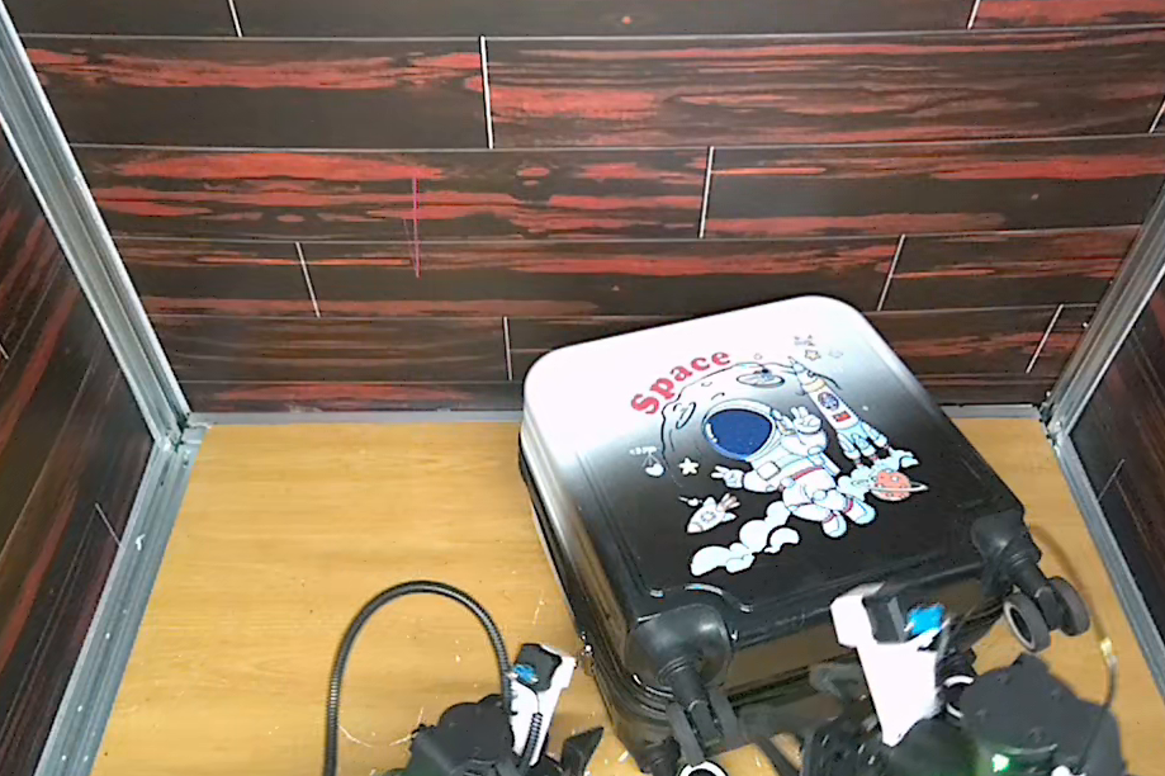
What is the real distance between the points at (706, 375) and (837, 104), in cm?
29.4
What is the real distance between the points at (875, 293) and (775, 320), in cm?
17.5
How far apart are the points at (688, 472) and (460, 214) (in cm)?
39.3
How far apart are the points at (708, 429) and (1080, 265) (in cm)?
53.9
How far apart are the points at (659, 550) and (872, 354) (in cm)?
34.9
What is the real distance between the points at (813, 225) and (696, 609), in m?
0.510
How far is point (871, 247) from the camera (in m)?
1.046
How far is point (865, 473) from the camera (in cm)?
86.2
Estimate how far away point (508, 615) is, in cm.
104.9
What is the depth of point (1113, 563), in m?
1.133
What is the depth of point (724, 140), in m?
0.945
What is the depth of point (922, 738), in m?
0.566
